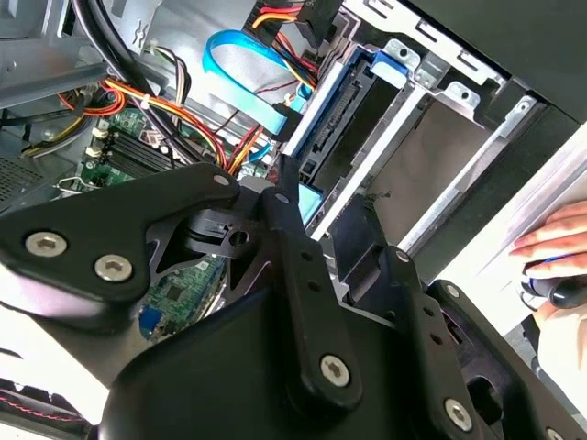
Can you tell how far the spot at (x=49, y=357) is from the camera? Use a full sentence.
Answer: In camera coordinates, the spot at (x=49, y=357) has a depth of 6.3 centimetres.
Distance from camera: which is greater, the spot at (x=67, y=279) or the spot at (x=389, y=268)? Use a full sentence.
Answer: Of the two, the spot at (x=67, y=279) and the spot at (x=389, y=268), the farther is the spot at (x=389, y=268).
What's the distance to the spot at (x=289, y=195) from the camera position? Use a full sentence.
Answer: Judging by eye, the spot at (x=289, y=195) is 11.9 centimetres from the camera.
